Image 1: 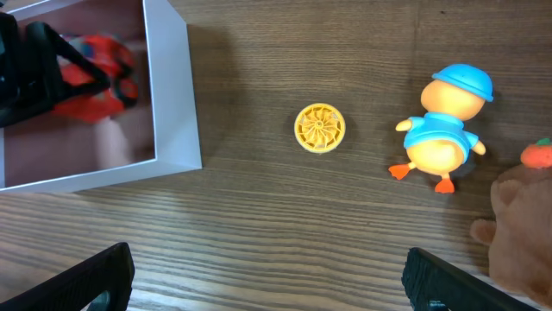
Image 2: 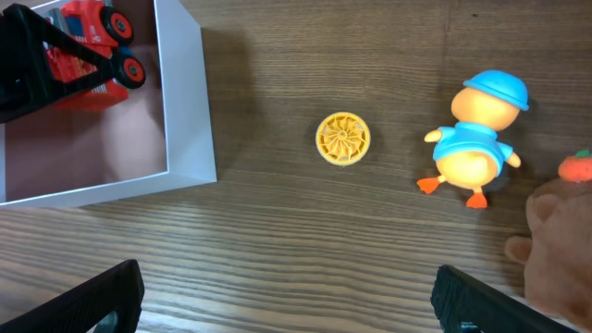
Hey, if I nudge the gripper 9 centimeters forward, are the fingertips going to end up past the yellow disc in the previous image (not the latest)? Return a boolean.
False
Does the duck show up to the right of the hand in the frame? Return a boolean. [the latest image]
True
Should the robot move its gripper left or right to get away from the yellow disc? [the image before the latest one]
left
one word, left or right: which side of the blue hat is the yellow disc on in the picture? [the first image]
left
